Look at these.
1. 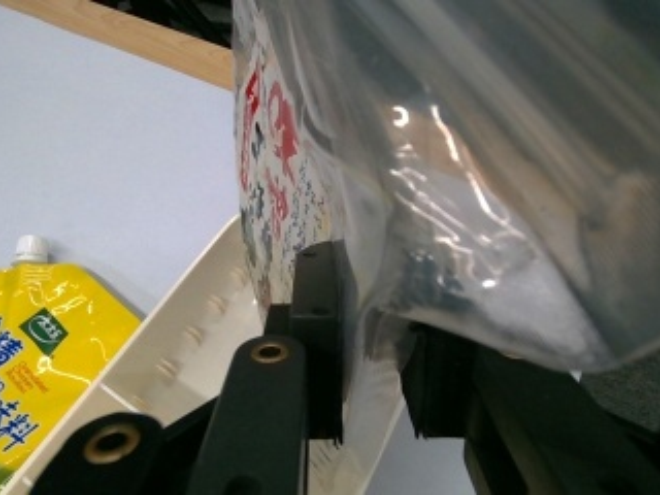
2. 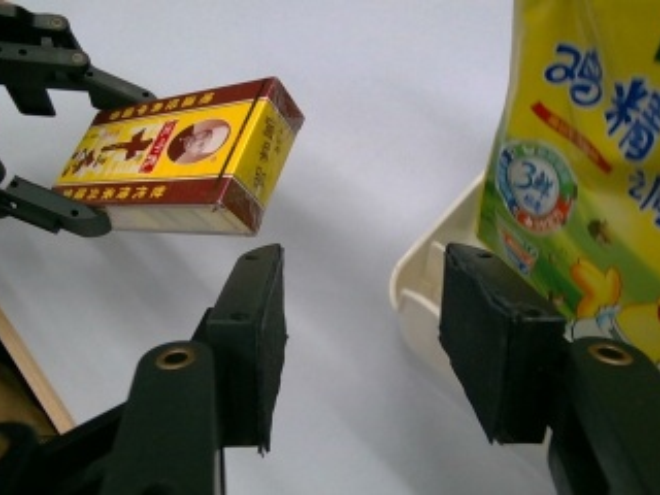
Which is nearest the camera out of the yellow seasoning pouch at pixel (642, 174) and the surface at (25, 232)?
the yellow seasoning pouch at pixel (642, 174)
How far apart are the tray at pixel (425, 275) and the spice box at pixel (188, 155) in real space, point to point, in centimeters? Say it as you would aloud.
thirteen centimetres
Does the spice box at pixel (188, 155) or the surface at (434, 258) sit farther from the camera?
the surface at (434, 258)
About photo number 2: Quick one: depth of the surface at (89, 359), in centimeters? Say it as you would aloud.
twenty-seven centimetres
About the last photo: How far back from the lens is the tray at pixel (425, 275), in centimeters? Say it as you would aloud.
twenty-three centimetres
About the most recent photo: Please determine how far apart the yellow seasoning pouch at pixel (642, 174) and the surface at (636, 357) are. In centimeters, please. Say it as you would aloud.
nine centimetres
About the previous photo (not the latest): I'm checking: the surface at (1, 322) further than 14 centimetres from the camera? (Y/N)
Y
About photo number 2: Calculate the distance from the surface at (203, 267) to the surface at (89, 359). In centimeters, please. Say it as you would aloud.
nine centimetres
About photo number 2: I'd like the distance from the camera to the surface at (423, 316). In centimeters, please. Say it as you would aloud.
eighteen centimetres
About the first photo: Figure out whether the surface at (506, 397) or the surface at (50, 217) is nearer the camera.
the surface at (506, 397)
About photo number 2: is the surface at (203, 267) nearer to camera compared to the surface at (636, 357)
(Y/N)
N
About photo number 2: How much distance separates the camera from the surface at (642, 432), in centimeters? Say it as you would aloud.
five centimetres
